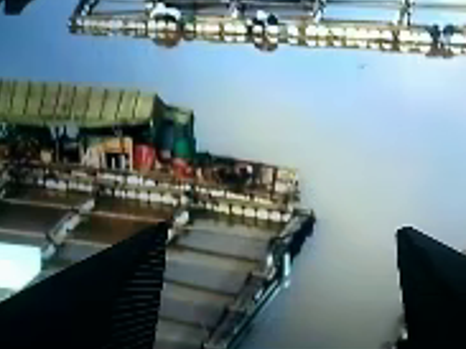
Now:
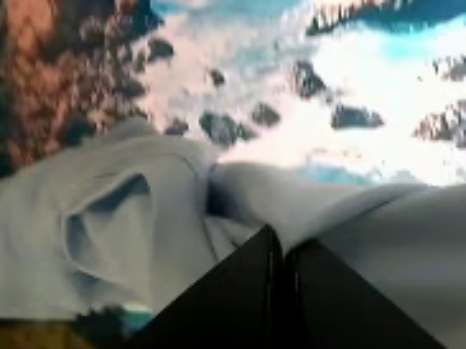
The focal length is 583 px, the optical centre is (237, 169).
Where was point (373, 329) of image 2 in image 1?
on the gripper
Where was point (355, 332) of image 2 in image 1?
on the gripper
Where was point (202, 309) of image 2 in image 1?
on the gripper
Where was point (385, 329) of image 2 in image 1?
on the gripper
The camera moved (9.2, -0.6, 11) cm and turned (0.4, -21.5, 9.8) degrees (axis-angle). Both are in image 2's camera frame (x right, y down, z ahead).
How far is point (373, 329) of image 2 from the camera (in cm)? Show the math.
In image 1: it moves with the camera, so can't triangulate
Depth: about 10.9 cm
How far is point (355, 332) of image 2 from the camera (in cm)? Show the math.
In image 1: it moves with the camera, so can't triangulate
Depth: about 10.9 cm
